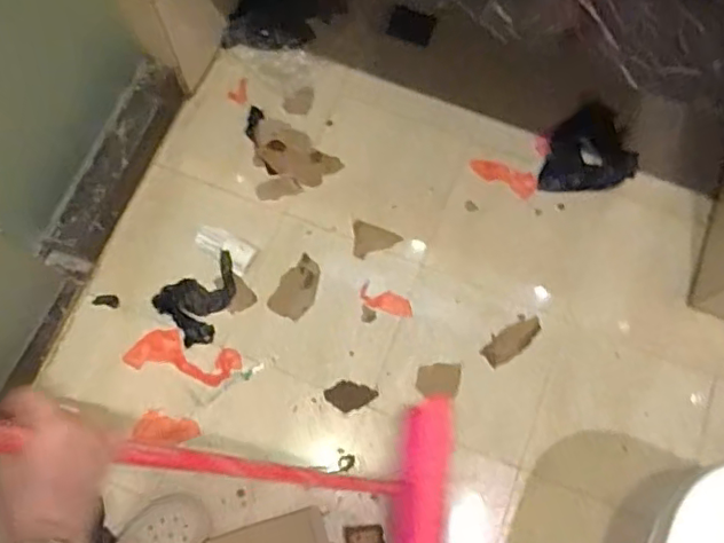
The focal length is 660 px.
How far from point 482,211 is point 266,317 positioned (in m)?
0.486

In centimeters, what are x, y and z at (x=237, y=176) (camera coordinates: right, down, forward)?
(-25.5, -19.4, 135.4)

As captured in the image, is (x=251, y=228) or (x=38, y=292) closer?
(x=38, y=292)

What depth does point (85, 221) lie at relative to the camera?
123.1 centimetres

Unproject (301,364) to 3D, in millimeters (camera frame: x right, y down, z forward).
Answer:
(-116, 179, 1271)

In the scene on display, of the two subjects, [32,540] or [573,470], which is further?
[573,470]

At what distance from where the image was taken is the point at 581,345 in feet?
4.296

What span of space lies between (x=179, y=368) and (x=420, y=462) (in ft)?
1.587

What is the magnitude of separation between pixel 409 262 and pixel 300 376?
310mm

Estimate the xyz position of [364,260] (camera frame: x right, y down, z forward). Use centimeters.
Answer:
(0.6, -2.2, 132.8)

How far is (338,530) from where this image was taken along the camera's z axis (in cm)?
117.3

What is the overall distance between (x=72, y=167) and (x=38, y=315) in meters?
0.274

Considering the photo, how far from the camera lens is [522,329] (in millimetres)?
1295

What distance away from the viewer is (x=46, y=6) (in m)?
0.962

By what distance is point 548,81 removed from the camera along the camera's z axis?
1.396 m

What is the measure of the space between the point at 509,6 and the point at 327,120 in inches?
23.33

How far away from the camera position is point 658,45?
85.3 cm

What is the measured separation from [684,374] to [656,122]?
506 millimetres

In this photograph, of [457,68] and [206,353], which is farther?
[457,68]

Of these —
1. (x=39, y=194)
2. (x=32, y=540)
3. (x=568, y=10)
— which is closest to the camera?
(x=32, y=540)

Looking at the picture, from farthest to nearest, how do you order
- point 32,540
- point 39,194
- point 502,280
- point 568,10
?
point 502,280 → point 39,194 → point 568,10 → point 32,540

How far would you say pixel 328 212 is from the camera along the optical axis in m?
1.347

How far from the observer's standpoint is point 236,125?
1.391 m
